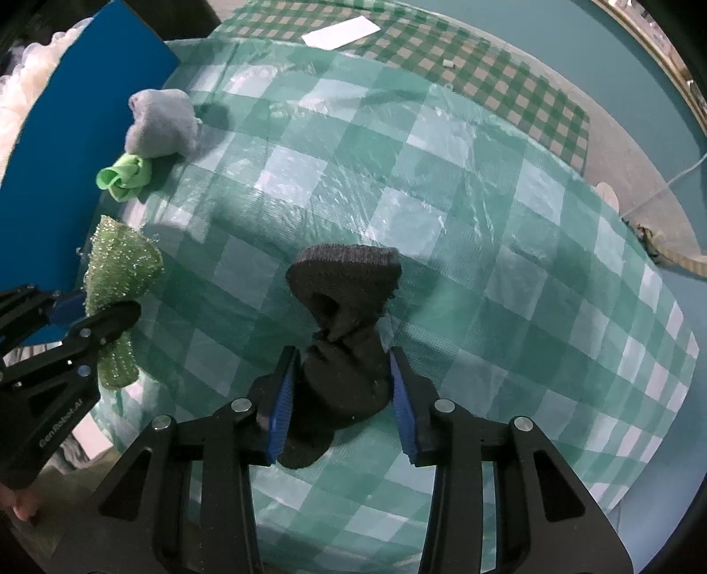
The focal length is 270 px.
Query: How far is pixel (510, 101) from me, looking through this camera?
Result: Somewhere near 17.1 in.
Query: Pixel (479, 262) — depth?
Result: Around 5.2 in.
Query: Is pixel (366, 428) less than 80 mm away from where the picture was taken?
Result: No.
